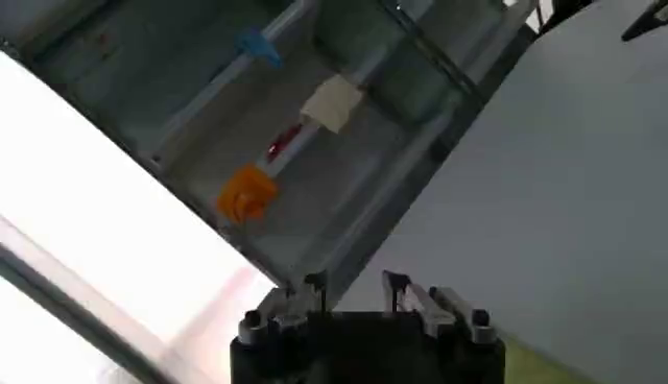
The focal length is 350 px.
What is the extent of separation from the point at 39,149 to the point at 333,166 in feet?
4.299

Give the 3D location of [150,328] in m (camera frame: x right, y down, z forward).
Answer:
(-0.845, 0.604, 1.567)

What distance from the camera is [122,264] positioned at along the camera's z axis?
1.561 meters

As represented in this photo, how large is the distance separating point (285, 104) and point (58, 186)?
42.36 inches

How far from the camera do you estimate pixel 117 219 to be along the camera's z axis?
156.7 cm

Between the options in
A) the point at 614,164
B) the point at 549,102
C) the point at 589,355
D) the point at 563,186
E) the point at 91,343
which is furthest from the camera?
the point at 91,343

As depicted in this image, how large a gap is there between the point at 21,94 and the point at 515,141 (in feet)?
6.434

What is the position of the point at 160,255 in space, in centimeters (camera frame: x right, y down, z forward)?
(-81.3, 27.4, 159.3)

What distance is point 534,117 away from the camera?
1.750ft

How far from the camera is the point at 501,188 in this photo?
45.8 cm

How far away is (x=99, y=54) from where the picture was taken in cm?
143.9

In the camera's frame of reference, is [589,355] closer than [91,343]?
Yes

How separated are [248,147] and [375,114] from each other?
2.064ft

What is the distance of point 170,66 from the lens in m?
1.531

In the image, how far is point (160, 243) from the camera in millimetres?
1596

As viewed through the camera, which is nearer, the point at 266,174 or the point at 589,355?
the point at 589,355

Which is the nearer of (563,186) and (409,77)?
(563,186)

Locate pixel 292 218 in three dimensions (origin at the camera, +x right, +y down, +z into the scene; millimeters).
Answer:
(-190, 100, 1547)

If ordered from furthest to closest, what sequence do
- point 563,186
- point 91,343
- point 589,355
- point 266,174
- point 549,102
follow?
point 91,343, point 266,174, point 549,102, point 563,186, point 589,355

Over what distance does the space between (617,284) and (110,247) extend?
1805 millimetres

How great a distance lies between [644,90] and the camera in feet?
1.204

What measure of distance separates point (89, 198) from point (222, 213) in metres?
0.864

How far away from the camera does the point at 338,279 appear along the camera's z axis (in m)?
1.538
